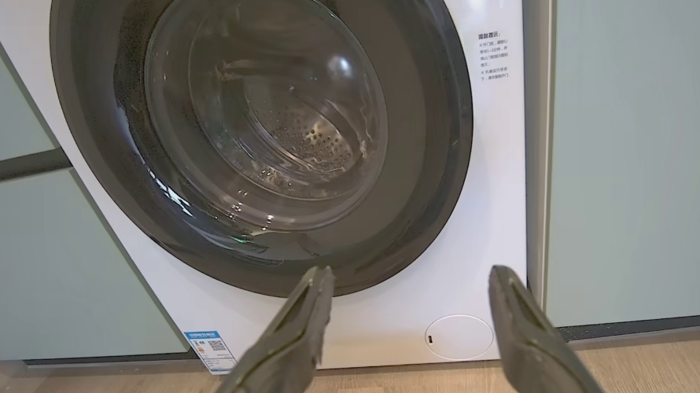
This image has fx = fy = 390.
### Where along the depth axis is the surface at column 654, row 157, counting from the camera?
It's roughly 0.45 meters from the lens.

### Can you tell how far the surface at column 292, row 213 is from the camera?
Around 0.58 meters.

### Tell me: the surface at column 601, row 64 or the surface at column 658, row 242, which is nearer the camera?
The surface at column 601, row 64, I think.

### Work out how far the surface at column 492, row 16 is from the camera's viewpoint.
Maybe 0.41 meters.

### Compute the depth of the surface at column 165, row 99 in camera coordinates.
Looks like 0.53 meters.

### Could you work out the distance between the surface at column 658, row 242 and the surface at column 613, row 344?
Just about 0.24 meters.

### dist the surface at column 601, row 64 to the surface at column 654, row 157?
Roughly 0.15 meters in a straight line.

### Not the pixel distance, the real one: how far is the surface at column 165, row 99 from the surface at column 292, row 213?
Somewhere around 0.22 meters.

